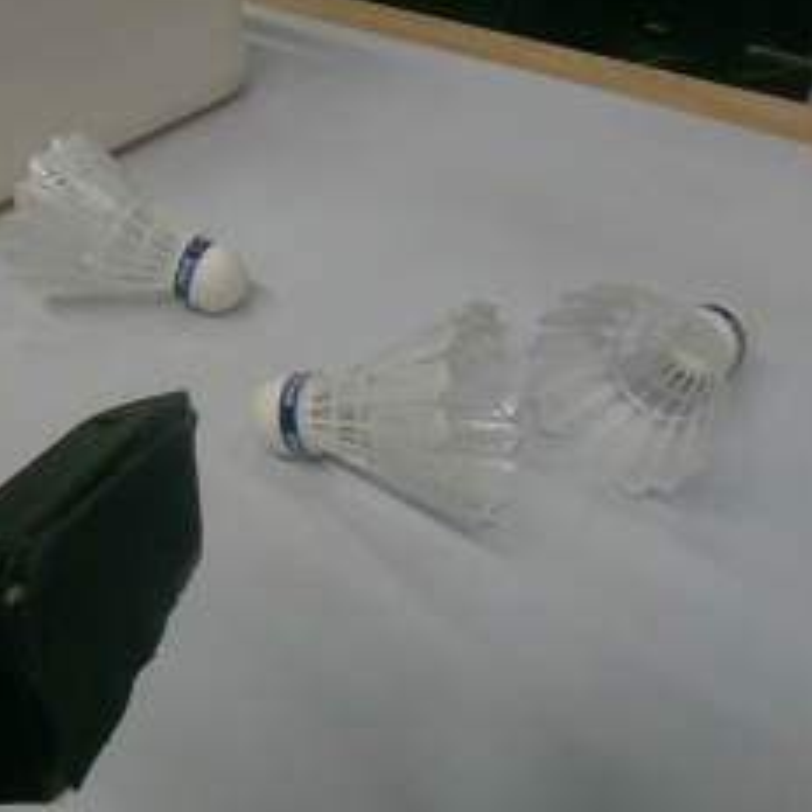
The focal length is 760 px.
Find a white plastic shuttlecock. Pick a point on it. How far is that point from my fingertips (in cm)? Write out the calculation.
Where the fingertips would meet: pixel (507, 435), depth ≈ 11.2 cm
White plastic shuttlecock: pixel (635, 351), depth ≈ 25.8 cm
Forward = object depth − fingertip depth = 25.8 − 11.2 = 14.6 cm
Right of the fingertips ≈ 5.5 cm
Down from the fingertips ≈ -2.0 cm
Straight-line distance = √(forward² + right² + down²) = √(14.6² + 5.5² + (-2.0)²) = 15.7 cm
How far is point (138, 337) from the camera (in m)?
0.287
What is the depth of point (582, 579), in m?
0.216
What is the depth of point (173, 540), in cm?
8.3
